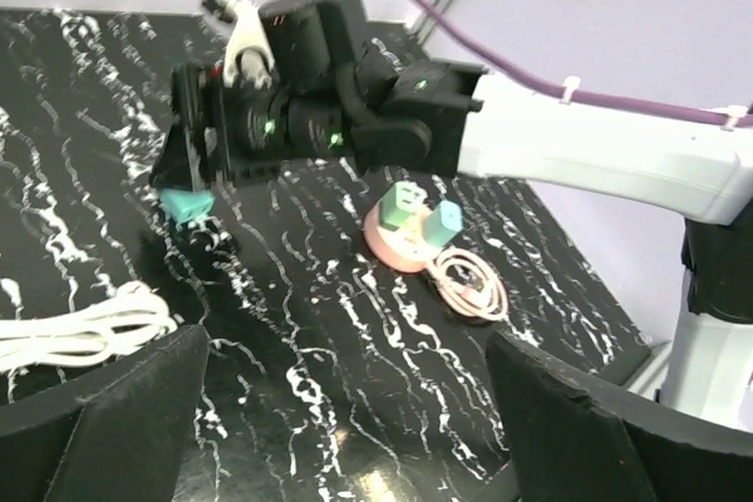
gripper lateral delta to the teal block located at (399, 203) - 52mm right
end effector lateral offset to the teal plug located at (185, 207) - 165mm left
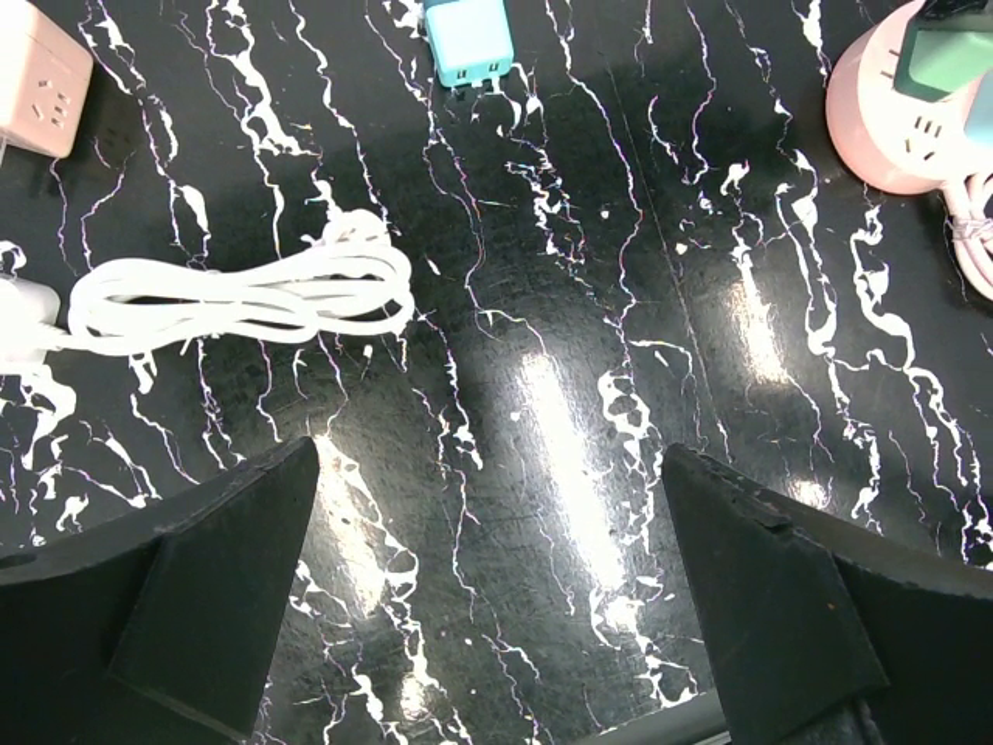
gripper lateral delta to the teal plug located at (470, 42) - 14mm left
